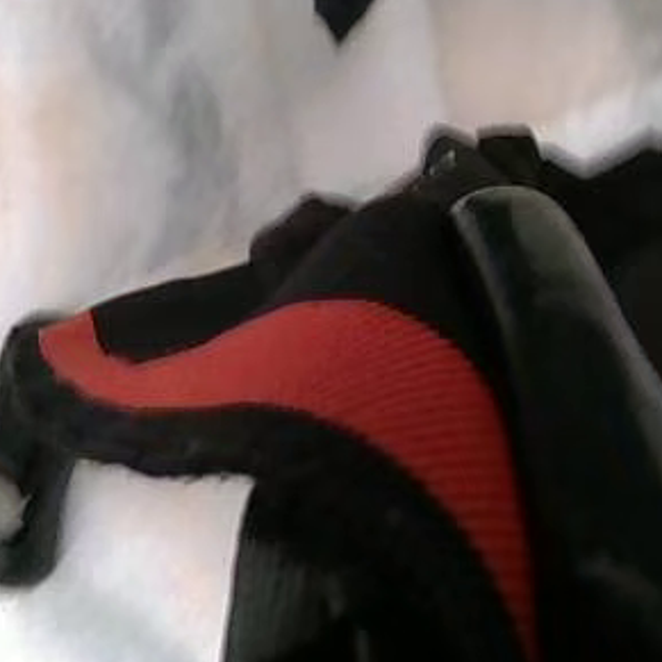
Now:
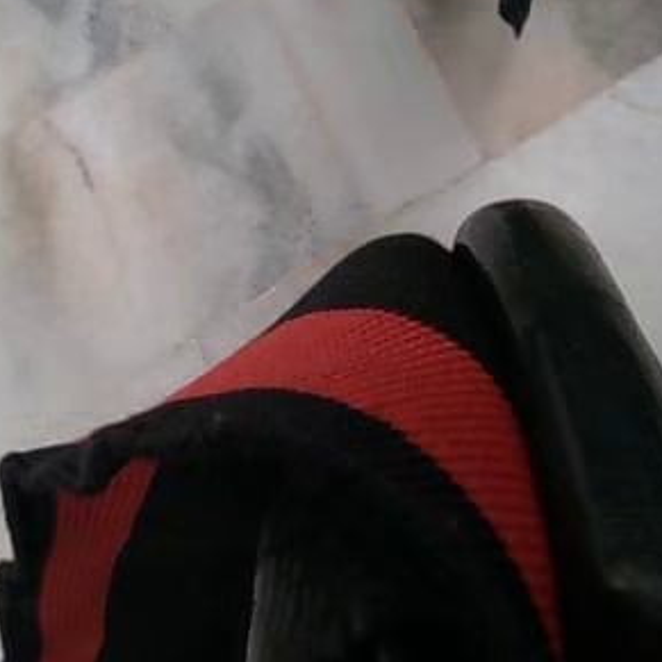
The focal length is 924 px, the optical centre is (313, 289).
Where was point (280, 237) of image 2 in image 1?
[194, 204]
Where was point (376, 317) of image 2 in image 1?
on the gripper
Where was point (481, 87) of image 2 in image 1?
[476, 53]
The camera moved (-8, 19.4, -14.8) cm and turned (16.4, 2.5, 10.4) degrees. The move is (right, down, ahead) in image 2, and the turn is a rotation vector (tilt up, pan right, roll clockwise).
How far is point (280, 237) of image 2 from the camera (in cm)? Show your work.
Match in image 1: (194, 204)
Lens distortion: small
Corrected for the turn = (194, 204) rotated by (-16.4, -2.5, -10.4) degrees = (161, 497)
Shift in y = 497 − 237 = 260 px
Pixels from centre = 497 − 289 = 208 px
Depth = (focal length × move down − pixels from centre × move ahead) / shift = (924 × 19.4 − 208 × (-14.8)) / 260 = (17925.6 − (-3078.4)) / 260 = 21004 / 260 = 80.8 cm
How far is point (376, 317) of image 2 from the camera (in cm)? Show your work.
Match in image 1: it moves with the camera, so can't triangulate
Depth ≈ 6.9 cm
